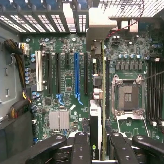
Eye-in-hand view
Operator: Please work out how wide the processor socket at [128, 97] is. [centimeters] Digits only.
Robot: 7.7
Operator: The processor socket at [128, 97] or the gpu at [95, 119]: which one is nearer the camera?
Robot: gpu
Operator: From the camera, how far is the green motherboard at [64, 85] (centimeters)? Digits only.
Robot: 30.2
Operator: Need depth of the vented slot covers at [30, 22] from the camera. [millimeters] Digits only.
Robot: 222
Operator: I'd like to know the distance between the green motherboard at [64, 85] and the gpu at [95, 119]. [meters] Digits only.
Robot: 0.188
